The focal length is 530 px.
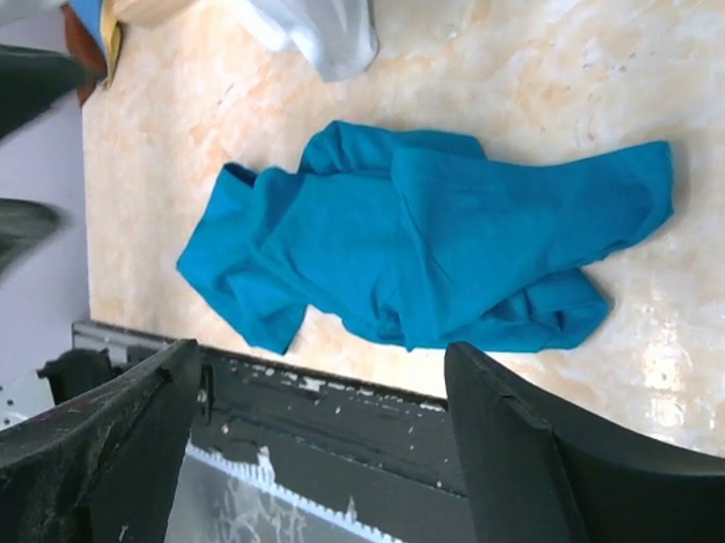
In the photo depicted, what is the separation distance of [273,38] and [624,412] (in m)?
0.408

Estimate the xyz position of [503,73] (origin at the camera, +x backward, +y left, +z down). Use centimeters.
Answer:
(-35.7, -9.4, -13.2)

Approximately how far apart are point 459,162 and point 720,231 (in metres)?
0.148

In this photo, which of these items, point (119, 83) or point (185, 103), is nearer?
point (185, 103)

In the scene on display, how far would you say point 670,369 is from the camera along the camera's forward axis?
0.304 m

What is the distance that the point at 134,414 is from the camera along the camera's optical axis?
93mm

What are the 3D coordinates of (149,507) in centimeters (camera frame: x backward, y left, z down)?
(-10.1, 4.2, 4.6)

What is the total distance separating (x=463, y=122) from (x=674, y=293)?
0.174m

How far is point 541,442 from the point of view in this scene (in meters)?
0.081

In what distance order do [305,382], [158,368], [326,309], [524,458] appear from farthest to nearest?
[305,382], [326,309], [158,368], [524,458]

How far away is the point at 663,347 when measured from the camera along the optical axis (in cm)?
30.6

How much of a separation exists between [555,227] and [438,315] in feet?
0.304

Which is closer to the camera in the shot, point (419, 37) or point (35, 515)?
point (35, 515)

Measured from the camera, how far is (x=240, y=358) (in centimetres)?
56.6

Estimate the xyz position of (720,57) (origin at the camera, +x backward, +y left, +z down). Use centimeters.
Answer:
(-28.1, -18.6, -11.1)

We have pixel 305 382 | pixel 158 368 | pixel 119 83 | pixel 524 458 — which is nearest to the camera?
pixel 524 458

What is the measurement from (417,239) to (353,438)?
0.679 ft

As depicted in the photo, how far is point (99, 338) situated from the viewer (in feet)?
2.588

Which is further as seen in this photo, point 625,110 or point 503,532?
point 625,110

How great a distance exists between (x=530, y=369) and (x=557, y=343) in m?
0.032

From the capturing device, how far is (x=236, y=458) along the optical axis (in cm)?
56.8

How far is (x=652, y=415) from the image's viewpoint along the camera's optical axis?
0.311 meters

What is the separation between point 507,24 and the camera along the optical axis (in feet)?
1.159
